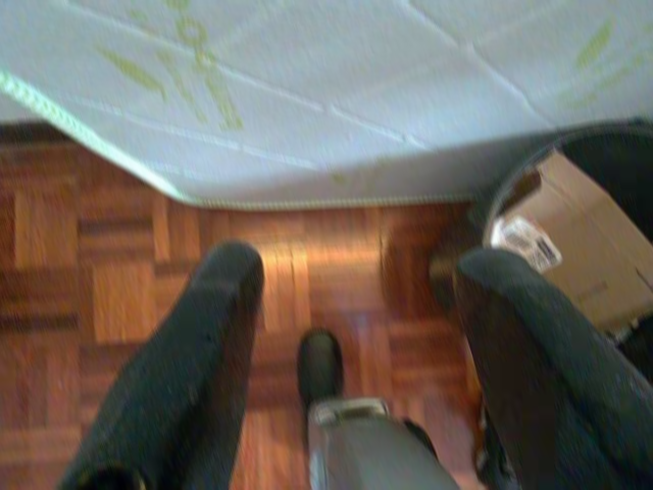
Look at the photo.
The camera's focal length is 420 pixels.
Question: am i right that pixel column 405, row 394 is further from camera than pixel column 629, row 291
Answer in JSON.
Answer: {"answer": true}

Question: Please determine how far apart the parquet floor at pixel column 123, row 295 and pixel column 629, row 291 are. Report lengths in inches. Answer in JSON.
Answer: {"answer_in": 27.3}

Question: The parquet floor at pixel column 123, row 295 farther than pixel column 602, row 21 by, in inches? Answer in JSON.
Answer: {"answer_in": 16.9}

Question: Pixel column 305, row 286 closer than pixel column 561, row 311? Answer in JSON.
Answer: {"answer": false}

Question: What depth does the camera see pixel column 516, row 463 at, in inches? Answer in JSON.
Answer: {"answer_in": 2.9}

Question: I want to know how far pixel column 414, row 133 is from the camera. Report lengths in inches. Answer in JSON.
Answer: {"answer_in": 14.5}

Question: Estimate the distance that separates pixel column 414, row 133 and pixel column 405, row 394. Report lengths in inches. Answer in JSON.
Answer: {"answer_in": 17.8}

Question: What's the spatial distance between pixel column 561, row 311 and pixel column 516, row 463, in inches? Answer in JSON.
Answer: {"answer_in": 1.2}

